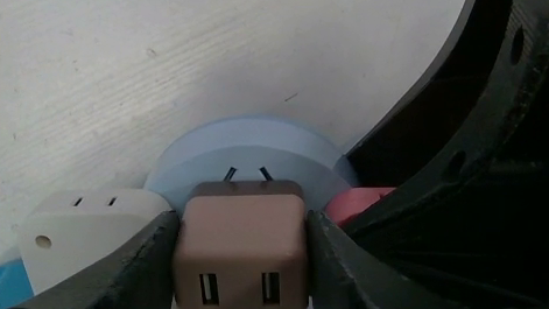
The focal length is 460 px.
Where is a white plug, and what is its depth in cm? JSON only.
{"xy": [74, 229], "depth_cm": 15.6}
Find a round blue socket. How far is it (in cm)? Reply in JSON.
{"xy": [240, 149], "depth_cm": 16.3}
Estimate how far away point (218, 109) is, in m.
0.251
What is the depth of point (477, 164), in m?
0.106
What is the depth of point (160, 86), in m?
0.241
